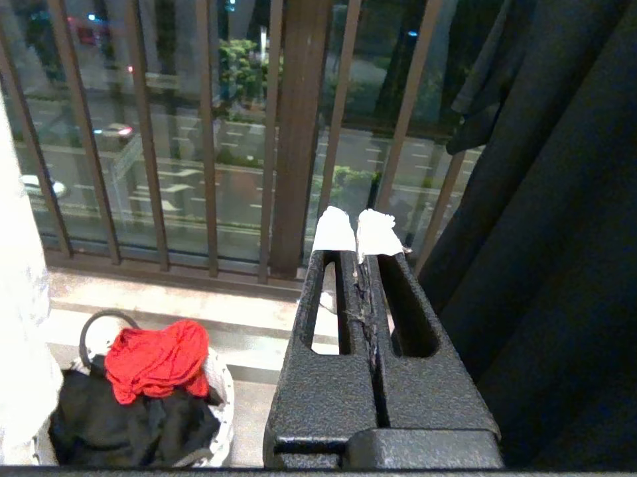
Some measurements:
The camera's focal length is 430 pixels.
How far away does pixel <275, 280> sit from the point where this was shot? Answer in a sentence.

Along the camera's viewing axis, pixel <275, 280> is 1119 mm out.

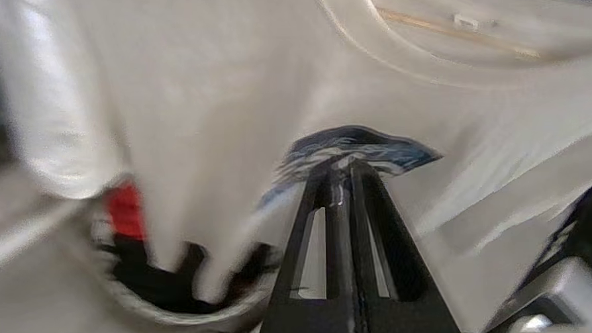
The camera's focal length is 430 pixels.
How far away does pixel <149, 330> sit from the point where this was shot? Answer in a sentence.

Along the camera's viewing axis, pixel <149, 330> is 1104 mm out.

